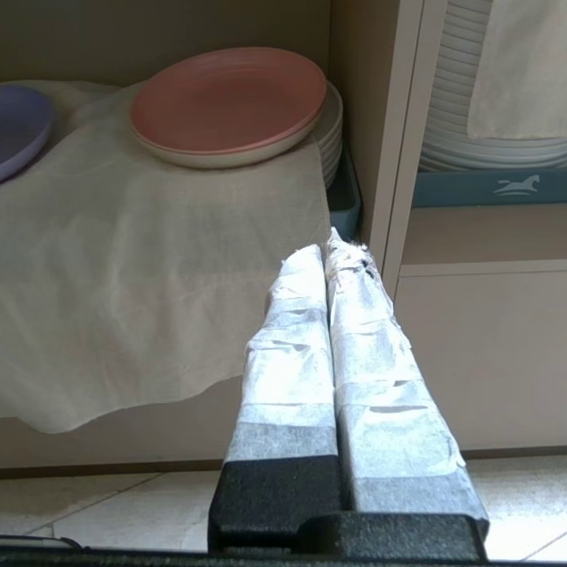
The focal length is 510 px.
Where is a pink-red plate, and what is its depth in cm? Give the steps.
Position in the image: (236, 99)
Endpoints: (131, 111), (326, 91)
Apparent size = √((326 − 131)² + (111 − 91)²) = 196 px
True size ≈ 19.0 cm
Distance = focal length × true size / apparent size = 510 × 19.0 / 196 = 49.4 cm
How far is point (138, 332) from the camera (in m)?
0.483
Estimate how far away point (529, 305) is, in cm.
49.8
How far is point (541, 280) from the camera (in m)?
0.478
